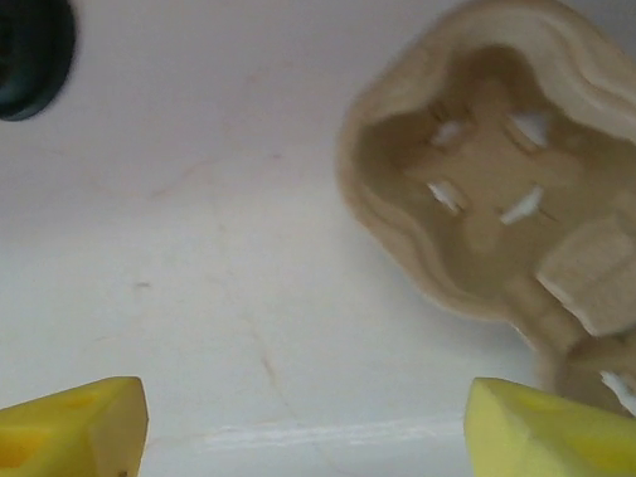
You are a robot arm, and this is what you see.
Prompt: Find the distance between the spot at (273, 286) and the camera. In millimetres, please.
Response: 247 mm

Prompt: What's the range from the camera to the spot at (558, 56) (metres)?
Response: 0.173 m

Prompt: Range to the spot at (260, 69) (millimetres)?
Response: 240 mm

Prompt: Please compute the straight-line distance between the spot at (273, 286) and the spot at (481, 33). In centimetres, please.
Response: 14.5 cm

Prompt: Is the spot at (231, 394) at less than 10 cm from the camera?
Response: No

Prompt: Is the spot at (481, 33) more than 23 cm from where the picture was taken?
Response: No

